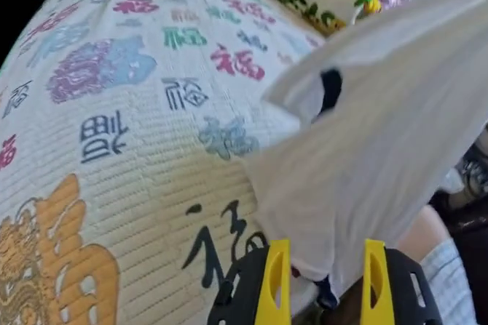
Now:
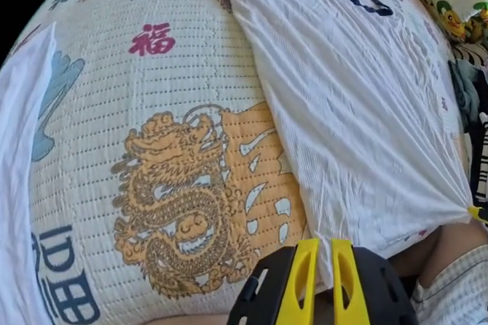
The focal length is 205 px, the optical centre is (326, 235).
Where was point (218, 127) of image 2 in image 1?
[34, 218]
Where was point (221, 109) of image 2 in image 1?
[36, 200]
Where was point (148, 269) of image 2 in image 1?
moved
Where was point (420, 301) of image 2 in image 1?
out of view
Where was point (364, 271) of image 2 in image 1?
on the gripper
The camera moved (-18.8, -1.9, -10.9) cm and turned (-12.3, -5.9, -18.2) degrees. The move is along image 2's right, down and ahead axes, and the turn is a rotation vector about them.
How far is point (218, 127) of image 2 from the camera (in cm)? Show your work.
Match in image 1: (34, 218)
Lens distortion: too large to triangulate
Estimated depth ≈ 19.6 cm
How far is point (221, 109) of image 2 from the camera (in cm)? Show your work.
Match in image 1: (36, 200)
Lens distortion: too large to triangulate
Estimated depth ≈ 19.4 cm
